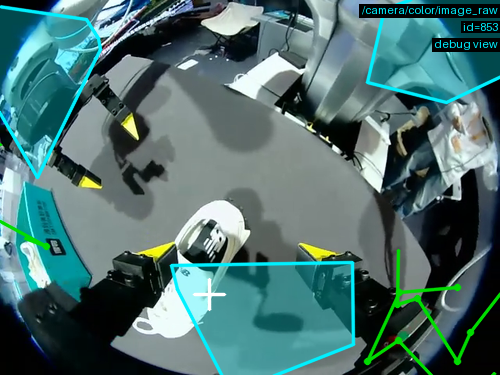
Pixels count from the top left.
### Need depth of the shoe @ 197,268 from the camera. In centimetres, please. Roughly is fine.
18 centimeters

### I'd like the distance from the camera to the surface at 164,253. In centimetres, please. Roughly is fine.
9 centimeters

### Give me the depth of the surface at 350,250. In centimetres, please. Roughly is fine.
29 centimeters

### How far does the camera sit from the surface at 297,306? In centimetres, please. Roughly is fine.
26 centimeters

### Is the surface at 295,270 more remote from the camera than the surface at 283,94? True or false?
false

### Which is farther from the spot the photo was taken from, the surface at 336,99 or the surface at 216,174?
the surface at 336,99

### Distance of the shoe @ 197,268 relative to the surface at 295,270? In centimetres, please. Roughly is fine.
19 centimeters

